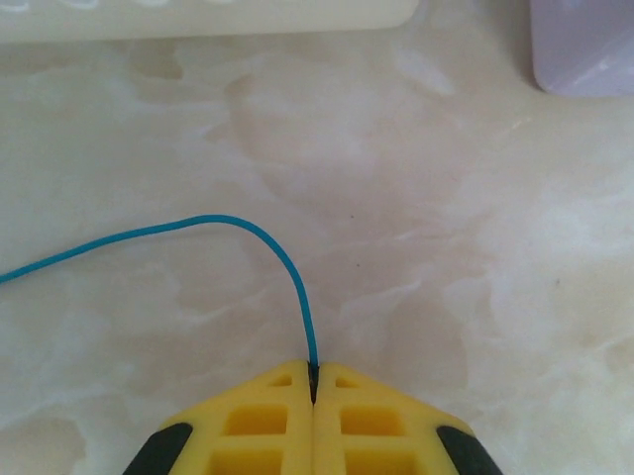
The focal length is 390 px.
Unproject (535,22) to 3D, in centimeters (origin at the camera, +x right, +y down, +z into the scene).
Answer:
(5.4, -5.3, 9.3)

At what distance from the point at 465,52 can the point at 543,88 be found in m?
0.022

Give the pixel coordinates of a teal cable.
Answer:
[226, 219]

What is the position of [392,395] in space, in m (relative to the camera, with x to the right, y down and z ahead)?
(0.016, 0.030, 0.074)

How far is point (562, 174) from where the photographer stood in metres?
0.097

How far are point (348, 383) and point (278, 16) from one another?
0.083 meters

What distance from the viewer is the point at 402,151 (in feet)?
0.322

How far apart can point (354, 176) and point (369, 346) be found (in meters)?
0.042

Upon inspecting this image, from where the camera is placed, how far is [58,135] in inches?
3.91

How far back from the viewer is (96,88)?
0.100 m

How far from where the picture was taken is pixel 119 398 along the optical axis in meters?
0.096

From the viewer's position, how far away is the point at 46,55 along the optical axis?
3.94 inches

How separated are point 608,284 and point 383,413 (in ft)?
0.226

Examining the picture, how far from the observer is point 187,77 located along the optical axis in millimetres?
100

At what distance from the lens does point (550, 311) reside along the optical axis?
96 mm
